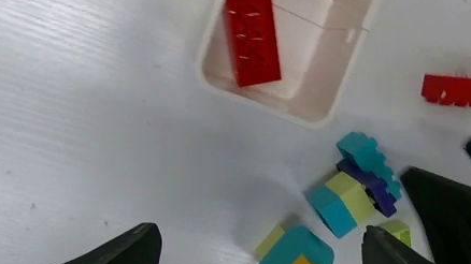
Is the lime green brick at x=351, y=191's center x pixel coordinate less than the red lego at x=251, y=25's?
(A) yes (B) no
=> B
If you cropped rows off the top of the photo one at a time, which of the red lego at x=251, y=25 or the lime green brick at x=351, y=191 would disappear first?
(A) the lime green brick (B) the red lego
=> B
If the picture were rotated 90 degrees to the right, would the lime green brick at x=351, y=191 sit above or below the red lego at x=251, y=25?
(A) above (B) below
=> B
